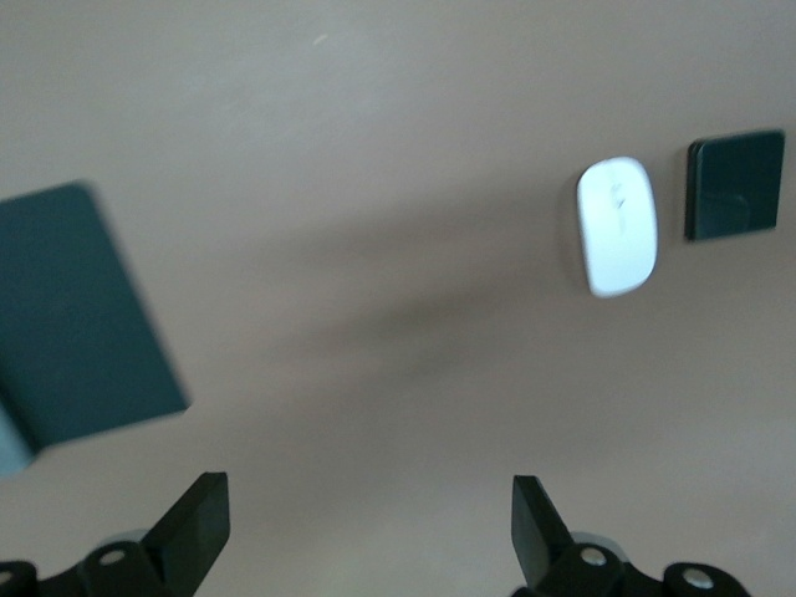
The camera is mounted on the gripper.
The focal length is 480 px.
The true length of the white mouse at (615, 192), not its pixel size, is 0.112 metres.
